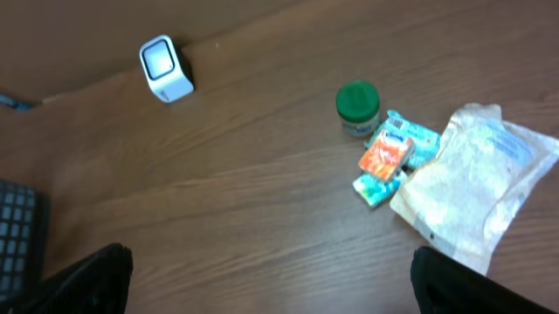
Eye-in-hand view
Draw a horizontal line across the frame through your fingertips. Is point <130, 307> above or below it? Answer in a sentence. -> Point <130, 307> appears below the fingertips in the frame.
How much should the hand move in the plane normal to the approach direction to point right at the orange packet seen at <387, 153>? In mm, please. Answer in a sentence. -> Go 163 mm to the right and 103 mm down.
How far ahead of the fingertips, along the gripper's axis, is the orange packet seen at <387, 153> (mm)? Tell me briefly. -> Roughly 317 mm ahead of the tips.
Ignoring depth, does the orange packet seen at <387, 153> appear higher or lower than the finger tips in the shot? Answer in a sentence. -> In the shot, the orange packet seen at <387, 153> appears higher than the finger tips.
